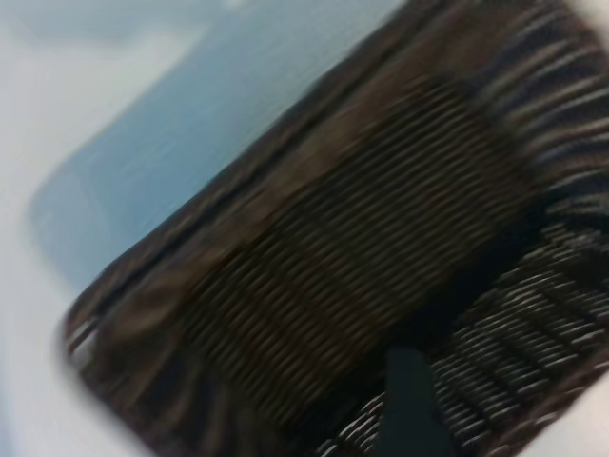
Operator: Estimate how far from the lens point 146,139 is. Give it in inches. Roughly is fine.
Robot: Approx. 11in.
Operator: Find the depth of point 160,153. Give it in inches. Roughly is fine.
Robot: Approx. 11in.
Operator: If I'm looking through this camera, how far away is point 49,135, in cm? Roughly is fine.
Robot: Approx. 27cm.
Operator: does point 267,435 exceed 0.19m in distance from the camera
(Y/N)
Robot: Y.
